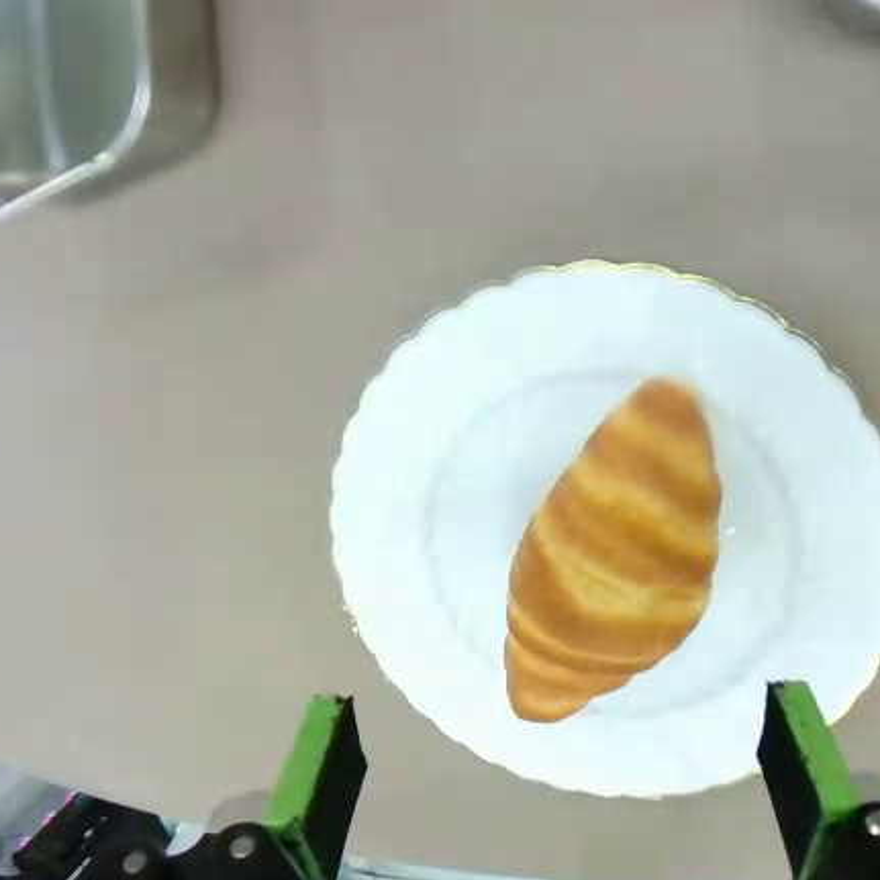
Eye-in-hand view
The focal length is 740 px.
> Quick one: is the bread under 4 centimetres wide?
No
